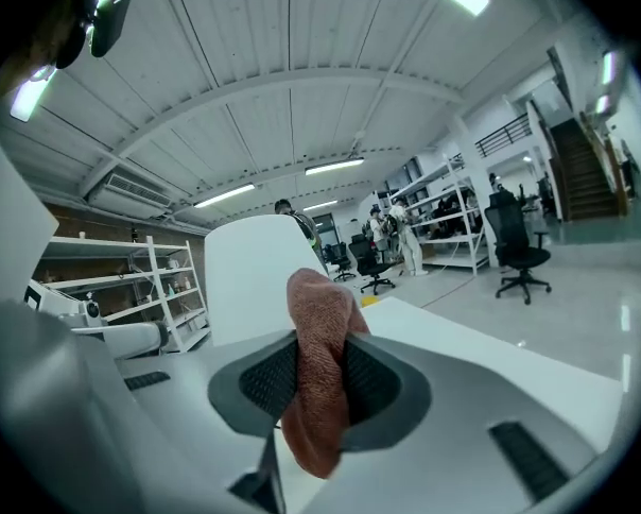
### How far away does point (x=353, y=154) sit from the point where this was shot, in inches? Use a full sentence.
The distance between the lens and point (x=353, y=154) is 124.0 inches.

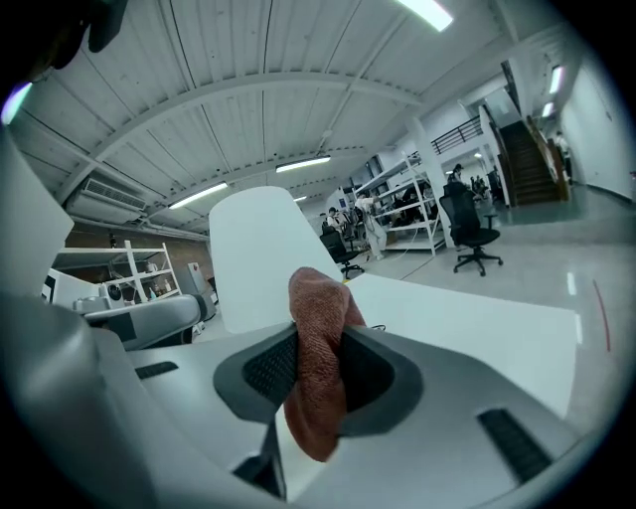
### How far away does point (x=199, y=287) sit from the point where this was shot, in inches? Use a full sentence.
The distance between the lens and point (x=199, y=287) is 135.0 inches.

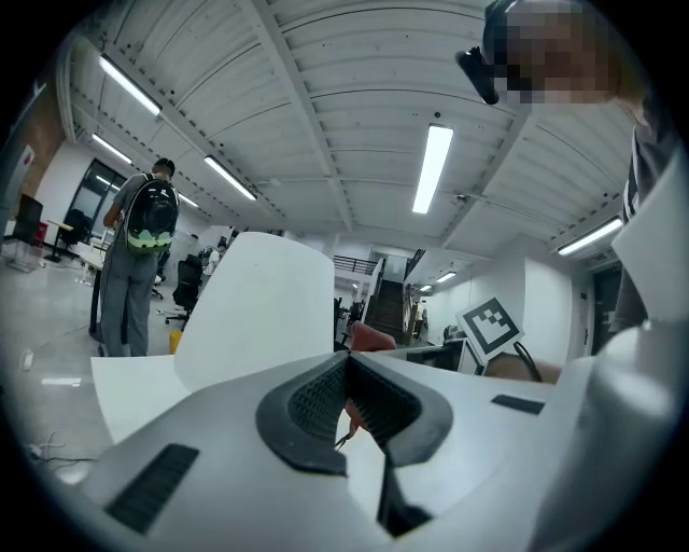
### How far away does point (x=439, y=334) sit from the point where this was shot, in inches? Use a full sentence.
The distance between the lens and point (x=439, y=334) is 176.5 inches.

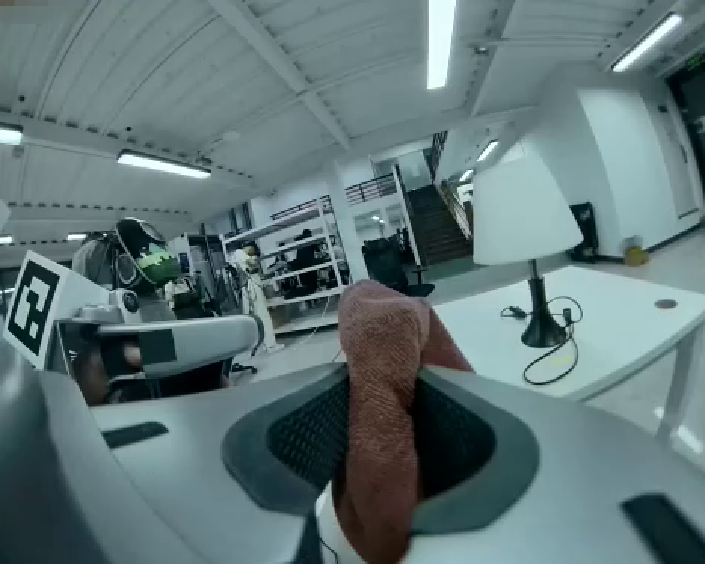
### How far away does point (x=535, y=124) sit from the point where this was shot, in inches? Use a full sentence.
The distance between the lens and point (x=535, y=124) is 100.6 inches.

